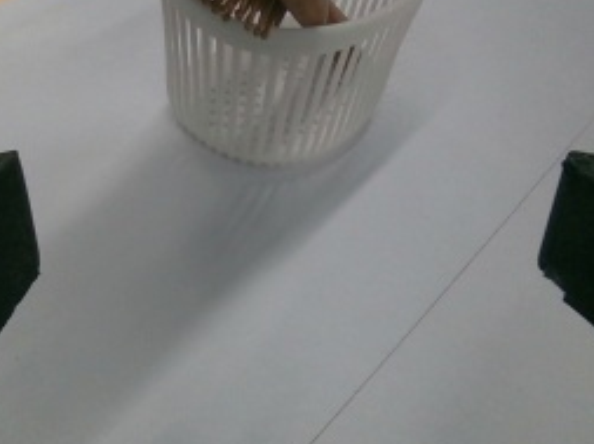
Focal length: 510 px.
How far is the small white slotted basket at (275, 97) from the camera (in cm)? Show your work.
Actual span ~ 10.5 cm
Edges: (167, 61), (399, 41)
Span in the image = sqrt((399 - 167)**2 + (61 - 41)**2) = 233 px
Distance = focal length * actual span / span in the image = 510 * 10.5 / 233 = 23.0 cm
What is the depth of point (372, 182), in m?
0.269
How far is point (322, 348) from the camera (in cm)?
21.8
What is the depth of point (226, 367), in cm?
20.9
